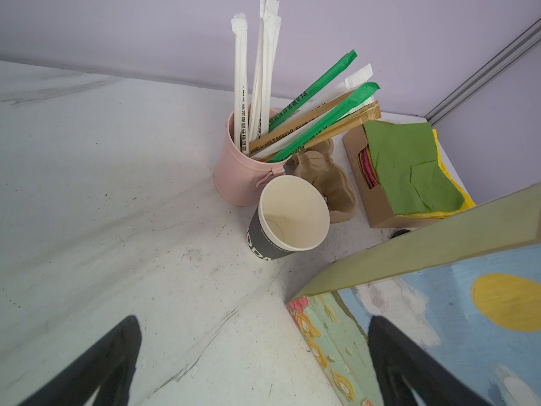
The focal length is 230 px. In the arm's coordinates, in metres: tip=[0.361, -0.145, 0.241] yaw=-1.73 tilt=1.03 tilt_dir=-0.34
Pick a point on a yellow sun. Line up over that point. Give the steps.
Yellow sun: pixel (514, 302)
Where the gripper would land: (201, 340)
Gap right in the picture ≈ 0.125 m
Gap up in the picture ≈ 0.011 m
Picture right, in the arm's axes = (cos(yaw), sin(yaw)) = (cos(-1.73), sin(-1.73)) = (-0.159, -0.987)
Picture up, in the arm's axes = (-sin(yaw), cos(yaw)) = (0.987, -0.159)
Move = gap right × picture right + gap up × picture up = 0.125 × (-0.159, -0.987) + 0.011 × (0.987, -0.159) = (-0.009, -0.125) m
Goal = tip + move = (0.361, -0.145) + (-0.009, -0.125) = (0.352, -0.270) m
Length of the move = √((-0.009)² + (-0.125)²) = 0.125 m
Lined up to begin with (within 0.02 m)? 0.125 ≥ 0.02, so no
